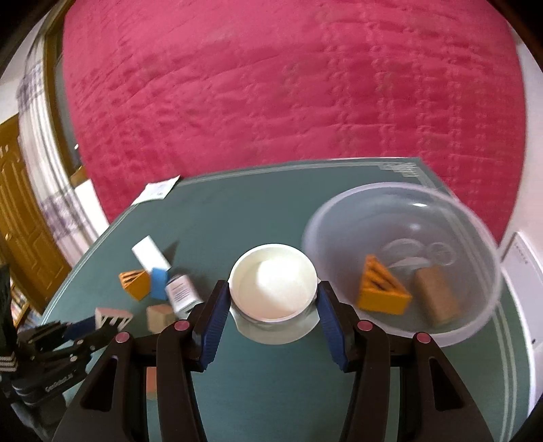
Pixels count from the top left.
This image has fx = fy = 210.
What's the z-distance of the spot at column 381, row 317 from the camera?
It's about 15.3 centimetres away.
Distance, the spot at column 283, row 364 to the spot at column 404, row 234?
Best guess: 19.9 centimetres.
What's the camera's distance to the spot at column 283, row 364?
That's 14.3 centimetres.
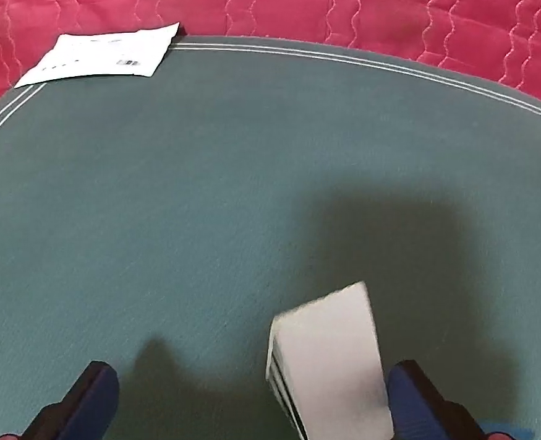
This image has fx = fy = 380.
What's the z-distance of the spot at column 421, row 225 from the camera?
It's about 18.5 centimetres away.
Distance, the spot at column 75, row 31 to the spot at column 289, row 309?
Best guess: 40.1 centimetres.
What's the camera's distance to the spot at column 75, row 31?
That's 35.7 centimetres.
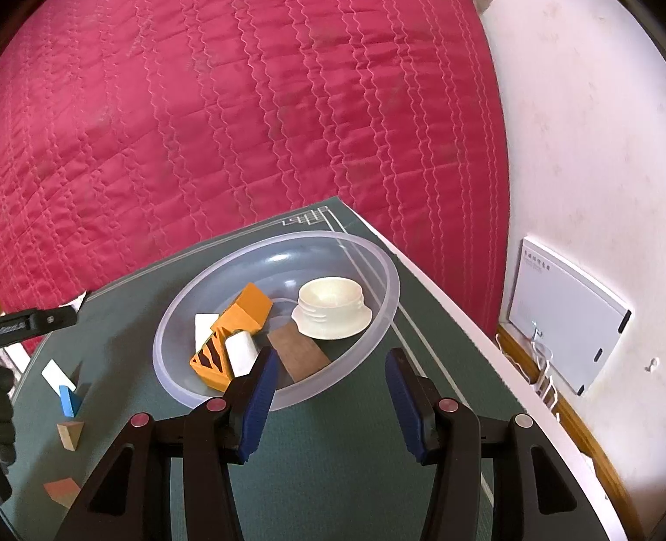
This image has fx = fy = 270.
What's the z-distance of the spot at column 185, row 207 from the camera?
It's about 46.4 centimetres away.
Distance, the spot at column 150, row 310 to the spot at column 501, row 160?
Best guess: 82.5 centimetres.
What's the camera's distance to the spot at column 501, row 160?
That's 56.5 centimetres.
